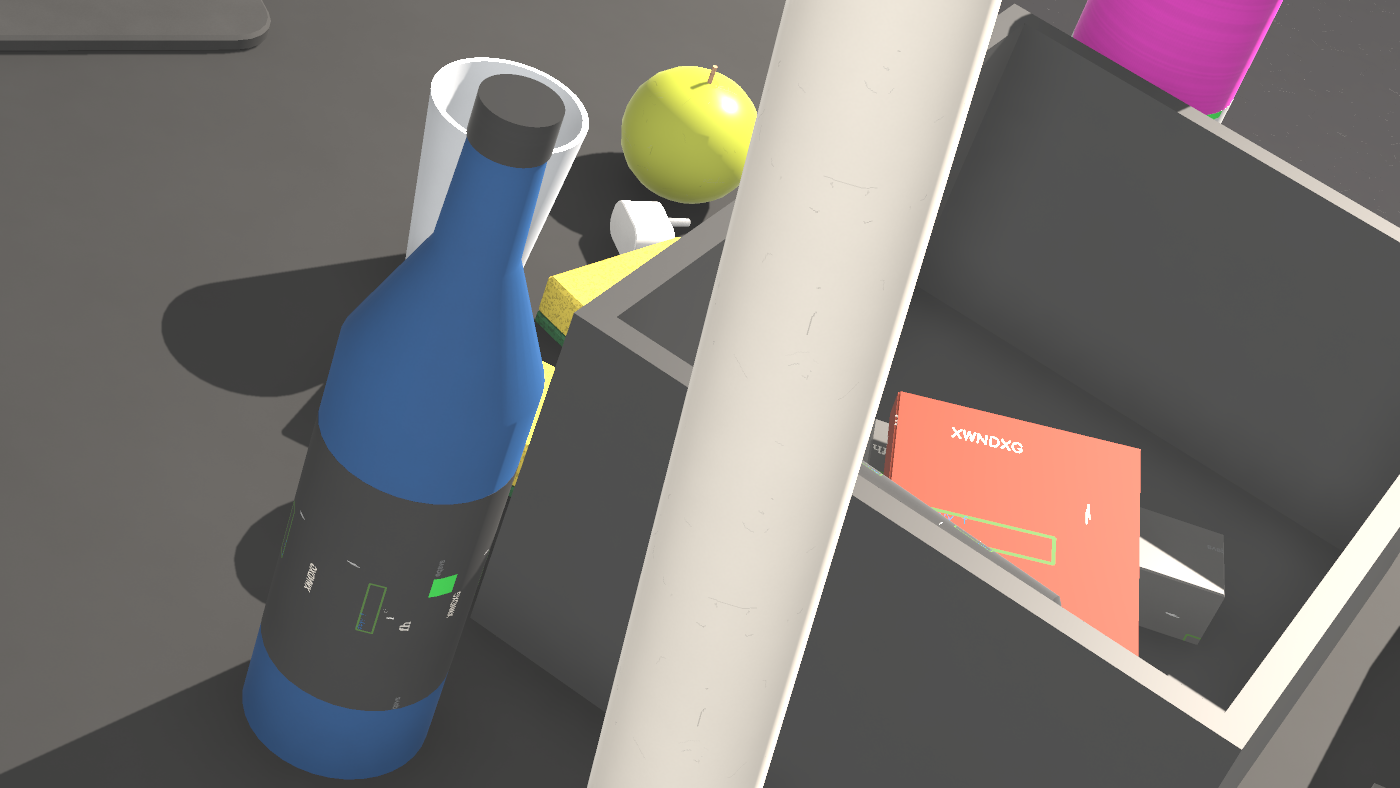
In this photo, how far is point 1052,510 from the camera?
1201 mm

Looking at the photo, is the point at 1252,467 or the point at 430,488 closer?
the point at 430,488

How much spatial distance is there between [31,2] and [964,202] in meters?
0.491

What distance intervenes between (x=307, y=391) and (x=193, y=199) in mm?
142

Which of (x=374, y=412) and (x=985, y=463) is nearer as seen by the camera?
(x=374, y=412)

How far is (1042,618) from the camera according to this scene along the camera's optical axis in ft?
3.179

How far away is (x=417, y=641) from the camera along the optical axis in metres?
0.998

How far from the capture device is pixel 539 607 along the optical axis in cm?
110.4

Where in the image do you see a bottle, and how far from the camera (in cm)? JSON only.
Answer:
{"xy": [409, 466], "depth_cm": 93.7}

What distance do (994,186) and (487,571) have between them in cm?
39.2

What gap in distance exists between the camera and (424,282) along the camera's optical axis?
91.7cm

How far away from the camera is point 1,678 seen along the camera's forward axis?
102.7cm

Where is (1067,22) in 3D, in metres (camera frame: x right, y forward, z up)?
(0.447, 3.224, 0.452)

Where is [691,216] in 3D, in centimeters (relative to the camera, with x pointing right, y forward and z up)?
(-0.5, 140.7, 9.4)

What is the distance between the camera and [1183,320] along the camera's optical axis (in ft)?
4.388

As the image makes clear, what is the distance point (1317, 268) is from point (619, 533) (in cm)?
41.7

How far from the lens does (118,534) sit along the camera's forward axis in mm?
1104
